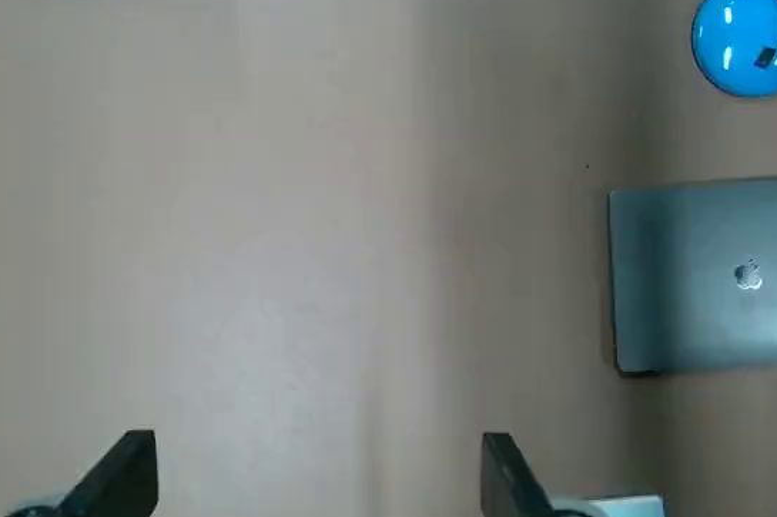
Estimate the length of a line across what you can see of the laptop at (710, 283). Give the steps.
Actual size ≈ 21.2 cm
Edge pixels: (705, 184), (715, 368)
Size in pixels = √((715 − 705)² + (368 − 184)²) = 184 px
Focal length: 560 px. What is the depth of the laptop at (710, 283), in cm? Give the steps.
Distance from the camera = focal length × actual size / size in pixels = 560 × 21.2 / 184 = 64.5 cm
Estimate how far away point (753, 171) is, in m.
0.640
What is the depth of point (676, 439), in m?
0.643
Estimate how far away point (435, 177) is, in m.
0.646
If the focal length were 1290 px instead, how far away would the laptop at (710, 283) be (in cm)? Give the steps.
Distance from the camera = focal length × actual size / size in pixels = 1290 × 21.2 / 184 = 148.6 cm
